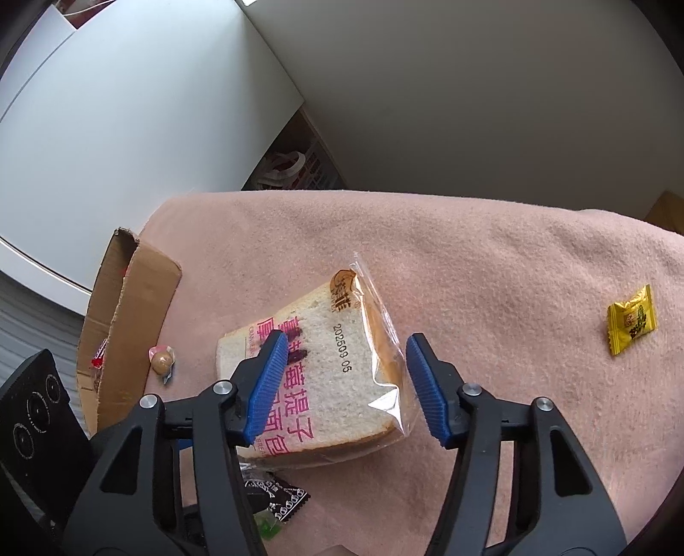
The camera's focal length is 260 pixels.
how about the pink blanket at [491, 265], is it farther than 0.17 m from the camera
No.
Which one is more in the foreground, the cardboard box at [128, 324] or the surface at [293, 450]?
the surface at [293, 450]
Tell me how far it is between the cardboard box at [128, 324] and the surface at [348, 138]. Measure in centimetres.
Somewhere around 65.6 cm.
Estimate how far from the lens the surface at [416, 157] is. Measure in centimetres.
The depth is 61.6 cm.
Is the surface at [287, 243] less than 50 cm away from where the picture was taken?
Yes.
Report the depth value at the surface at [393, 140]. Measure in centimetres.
Close to 59.2 cm.
